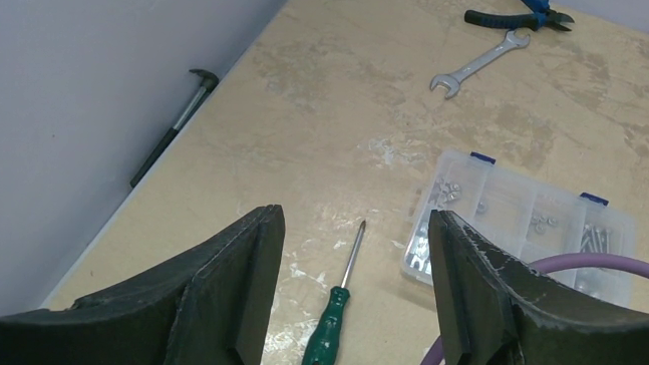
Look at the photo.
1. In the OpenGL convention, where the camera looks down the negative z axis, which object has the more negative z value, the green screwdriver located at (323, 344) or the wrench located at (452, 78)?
The wrench.
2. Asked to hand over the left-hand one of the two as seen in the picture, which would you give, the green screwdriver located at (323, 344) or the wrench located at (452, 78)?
The green screwdriver.
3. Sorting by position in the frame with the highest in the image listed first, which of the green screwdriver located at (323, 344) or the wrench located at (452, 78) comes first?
The wrench.
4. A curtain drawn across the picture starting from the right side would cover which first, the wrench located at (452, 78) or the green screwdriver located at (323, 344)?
The wrench.
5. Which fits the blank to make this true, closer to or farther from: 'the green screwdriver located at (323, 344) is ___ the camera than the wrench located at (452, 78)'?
Closer to.
